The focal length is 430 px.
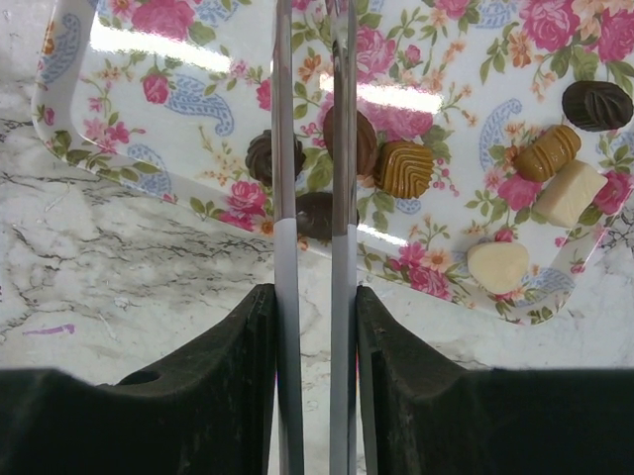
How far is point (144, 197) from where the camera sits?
0.22 meters

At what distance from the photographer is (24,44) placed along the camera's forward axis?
19.5 cm

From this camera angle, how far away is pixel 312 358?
0.26m

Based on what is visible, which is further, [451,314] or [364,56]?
[451,314]

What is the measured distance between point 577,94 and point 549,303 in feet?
0.39

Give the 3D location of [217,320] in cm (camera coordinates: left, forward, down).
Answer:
(5.7, 24.7, 4.7)

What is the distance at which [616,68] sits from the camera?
0.738ft

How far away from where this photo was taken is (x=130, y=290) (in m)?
0.24

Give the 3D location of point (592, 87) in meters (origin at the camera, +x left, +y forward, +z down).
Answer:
(-0.142, 0.215, -0.077)

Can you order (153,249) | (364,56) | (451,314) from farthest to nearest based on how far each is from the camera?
(451,314) > (153,249) > (364,56)

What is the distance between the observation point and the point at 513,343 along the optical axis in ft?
0.91

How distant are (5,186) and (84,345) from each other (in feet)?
0.30

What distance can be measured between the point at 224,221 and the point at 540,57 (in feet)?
0.60

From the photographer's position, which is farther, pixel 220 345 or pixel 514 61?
pixel 514 61

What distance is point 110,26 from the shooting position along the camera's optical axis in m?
0.19

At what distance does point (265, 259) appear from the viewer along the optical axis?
239 millimetres

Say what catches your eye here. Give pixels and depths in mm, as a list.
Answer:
- chocolate [406, 168]: 210 mm
- floral tray [465, 59]: 215 mm

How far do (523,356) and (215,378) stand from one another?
0.27 m
